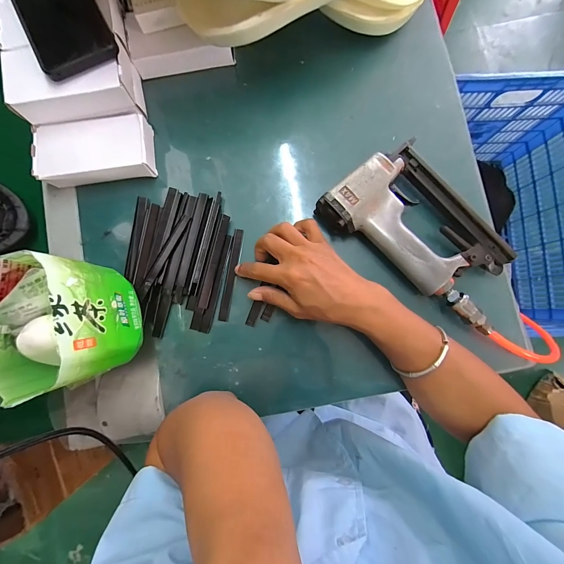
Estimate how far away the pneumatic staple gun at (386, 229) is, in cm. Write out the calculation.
Edges: (375, 153), (494, 274)
Physical span ≈ 19.3 cm
Span in the image = sqrt((494 - 375)^2 + (274 - 153)^2) = 170 px
Focal length ≈ 280 px
Distance from the camera = focal length * physical span / span in the image = 280 * 19.3 / 170 = 31.8 cm
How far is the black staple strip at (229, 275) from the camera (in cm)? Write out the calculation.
Edges: (239, 229), (222, 321)
Physical span ≈ 11.2 cm
Span in the image = sqrt((239 - 222)^2 + (321 - 229)^2) = 94 px
Distance from the camera = focal length * physical span / span in the image = 280 * 11.2 / 94 = 33.4 cm
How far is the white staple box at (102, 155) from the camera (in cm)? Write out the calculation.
Edges: (31, 158), (153, 143)
Physical span ≈ 14.3 cm
Span in the image = sqrt((153 - 31)^2 + (158 - 143)^2) = 123 px
Distance from the camera = focal length * physical span / span in the image = 280 * 14.3 / 123 = 32.6 cm
